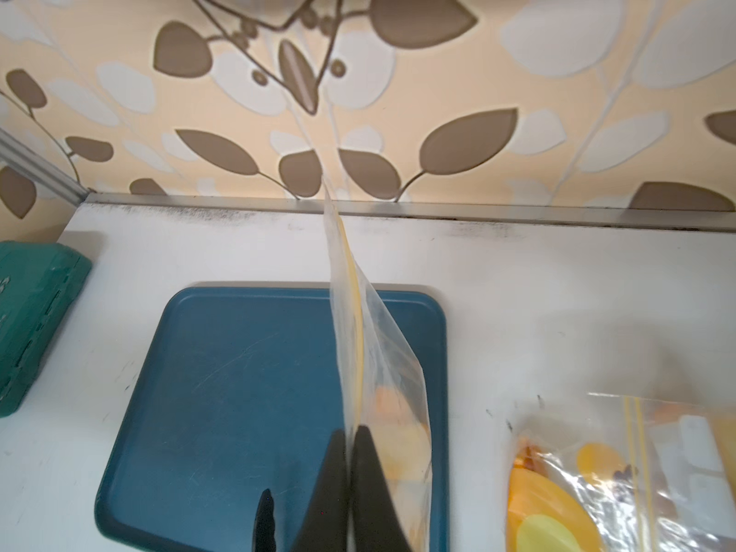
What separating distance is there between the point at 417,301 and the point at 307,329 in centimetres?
13.5

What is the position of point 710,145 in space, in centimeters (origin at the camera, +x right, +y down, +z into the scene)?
(30.6, -11.0, 29.9)

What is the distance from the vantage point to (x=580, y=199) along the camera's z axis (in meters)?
0.378

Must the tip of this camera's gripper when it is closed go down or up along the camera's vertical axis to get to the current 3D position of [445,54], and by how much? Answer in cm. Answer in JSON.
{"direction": "up", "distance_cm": 22.7}

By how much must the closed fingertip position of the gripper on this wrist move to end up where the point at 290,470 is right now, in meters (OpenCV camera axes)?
(-0.074, 0.138, 0.220)

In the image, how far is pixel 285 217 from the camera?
462 mm

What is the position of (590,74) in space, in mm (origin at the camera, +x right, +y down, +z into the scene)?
(181, -155, 265)

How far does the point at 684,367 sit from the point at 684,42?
0.815 ft

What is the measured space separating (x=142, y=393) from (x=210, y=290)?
14.5 centimetres

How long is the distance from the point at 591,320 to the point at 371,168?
0.285 m

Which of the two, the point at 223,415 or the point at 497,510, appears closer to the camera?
the point at 497,510

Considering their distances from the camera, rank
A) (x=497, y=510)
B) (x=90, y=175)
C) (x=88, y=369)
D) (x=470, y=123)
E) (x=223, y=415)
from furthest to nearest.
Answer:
1. (x=90, y=175)
2. (x=88, y=369)
3. (x=223, y=415)
4. (x=470, y=123)
5. (x=497, y=510)

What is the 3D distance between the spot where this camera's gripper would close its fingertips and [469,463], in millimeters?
251

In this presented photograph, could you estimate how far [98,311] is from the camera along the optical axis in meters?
0.456

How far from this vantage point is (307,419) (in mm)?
333

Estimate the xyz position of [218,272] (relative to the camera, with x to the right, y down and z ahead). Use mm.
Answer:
(-223, -6, 442)

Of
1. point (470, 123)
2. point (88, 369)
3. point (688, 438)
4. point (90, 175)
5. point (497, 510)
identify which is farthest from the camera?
point (90, 175)

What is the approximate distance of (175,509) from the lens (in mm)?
319

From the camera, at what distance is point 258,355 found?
37.2 centimetres

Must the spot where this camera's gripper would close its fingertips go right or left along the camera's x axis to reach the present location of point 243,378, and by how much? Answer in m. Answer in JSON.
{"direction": "left", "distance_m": 0.144}

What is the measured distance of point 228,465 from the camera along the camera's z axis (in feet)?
1.073

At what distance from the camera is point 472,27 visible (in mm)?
249

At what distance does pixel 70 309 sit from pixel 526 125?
26.89 inches

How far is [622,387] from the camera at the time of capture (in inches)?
11.84

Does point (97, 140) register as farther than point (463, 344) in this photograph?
Yes

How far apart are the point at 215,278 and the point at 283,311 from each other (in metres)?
0.128

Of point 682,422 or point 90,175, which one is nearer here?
point 682,422
